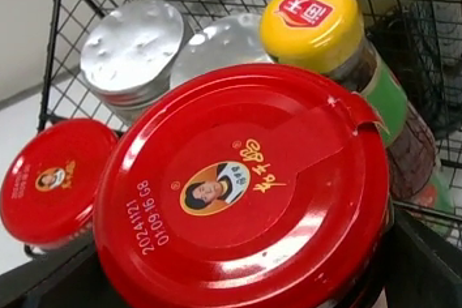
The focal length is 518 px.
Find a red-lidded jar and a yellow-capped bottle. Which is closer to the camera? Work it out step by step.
Red-lidded jar: pixel (245, 201), depth: about 10.3 cm
Yellow-capped bottle: pixel (311, 24), depth: about 15.7 cm
Compare the depths: 10.3 < 15.7
Answer: red-lidded jar
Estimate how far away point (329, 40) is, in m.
0.156
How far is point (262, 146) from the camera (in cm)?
10.8
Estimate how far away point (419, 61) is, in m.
0.252
